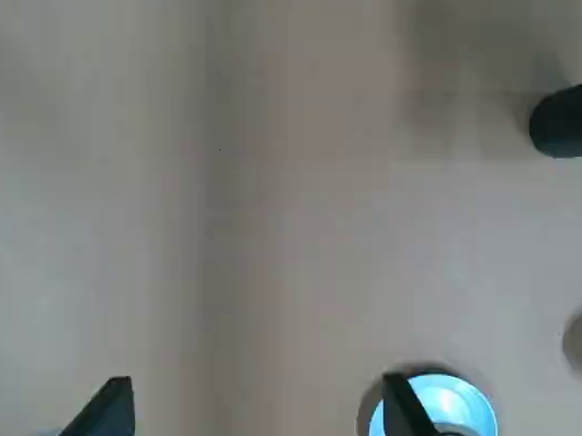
Report the point-to-point distance between point (367,237) and the blue plate @ (447,409). No need to be exact.
Answer:
30 cm
Let me know the depth of the blue plate @ (447,409). No need to be exact.
Answer:
66 cm
How much distance separates the camera from point (535,342)? No need to be exact.
Answer:
66 cm
